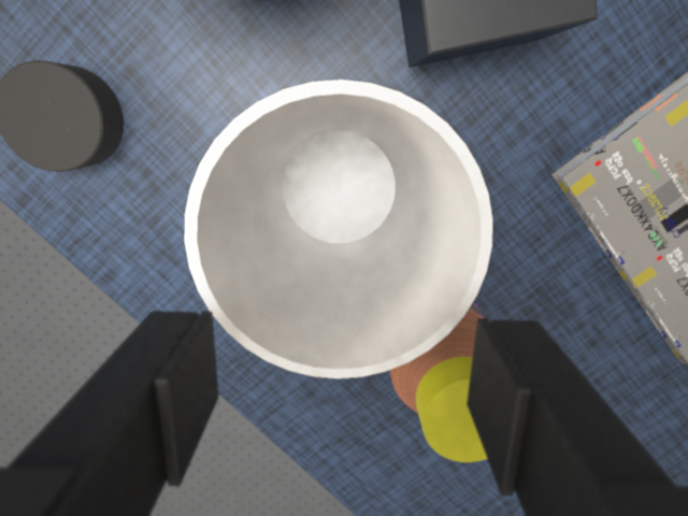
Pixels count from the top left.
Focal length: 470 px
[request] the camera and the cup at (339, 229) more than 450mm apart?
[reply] no
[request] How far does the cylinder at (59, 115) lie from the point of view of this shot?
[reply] 189mm
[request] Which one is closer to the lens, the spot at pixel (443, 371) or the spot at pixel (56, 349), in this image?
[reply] the spot at pixel (443, 371)
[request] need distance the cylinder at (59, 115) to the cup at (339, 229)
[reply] 125mm
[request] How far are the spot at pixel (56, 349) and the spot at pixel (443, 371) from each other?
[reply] 1359mm
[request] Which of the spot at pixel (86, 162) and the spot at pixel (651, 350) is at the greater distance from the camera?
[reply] the spot at pixel (651, 350)
